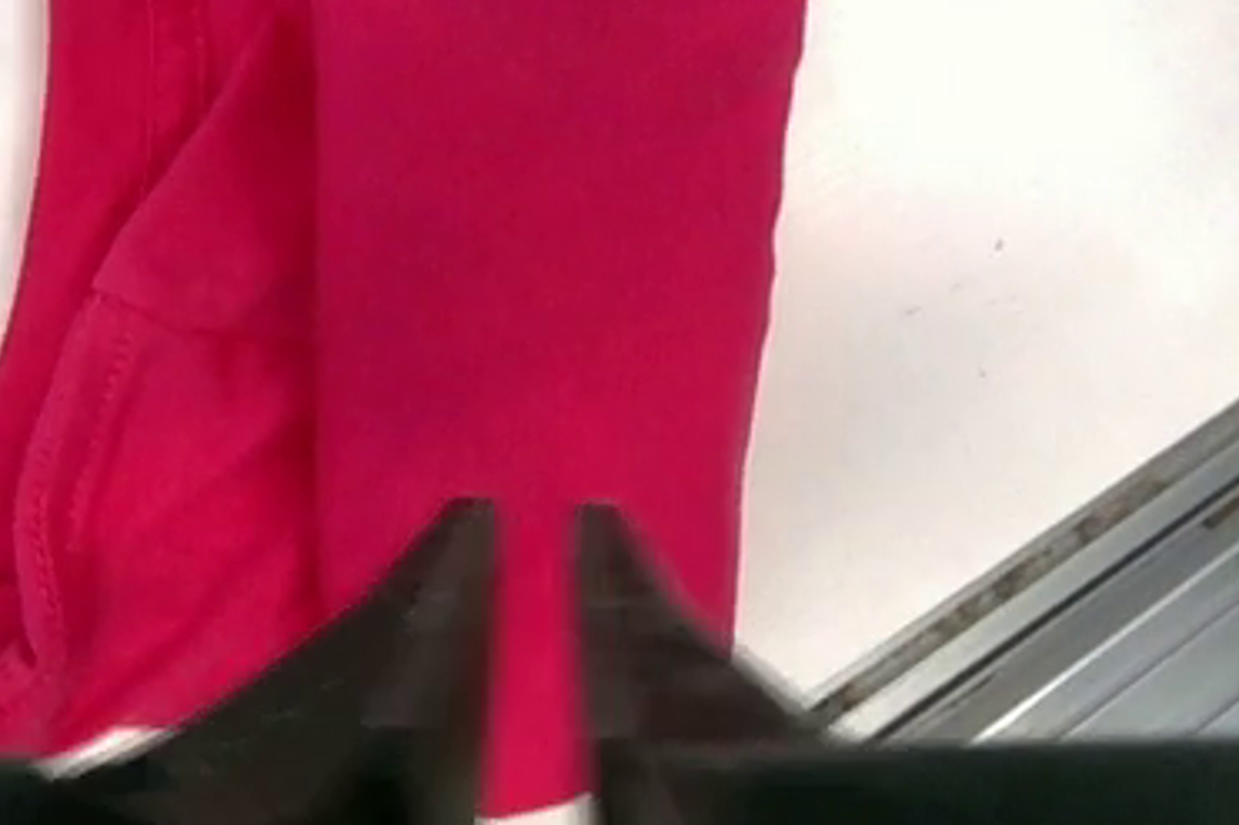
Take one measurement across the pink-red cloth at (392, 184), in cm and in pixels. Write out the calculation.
Physical size: about 13.5 cm
Opposite edges: (43, 136), (768, 236)
Apparent size = sqrt((768 - 43)^2 + (236 - 136)^2) = 732 px
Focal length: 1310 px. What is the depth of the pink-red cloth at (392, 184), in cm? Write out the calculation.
Distance from the camera = focal length * physical size / apparent size = 1310 * 13.5 / 732 = 24.2 cm
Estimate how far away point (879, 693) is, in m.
0.329
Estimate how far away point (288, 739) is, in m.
0.081
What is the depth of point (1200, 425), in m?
0.362
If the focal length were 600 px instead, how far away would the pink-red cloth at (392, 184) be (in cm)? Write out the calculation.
Distance from the camera = focal length * physical size / apparent size = 600 * 13.5 / 732 = 11.1 cm
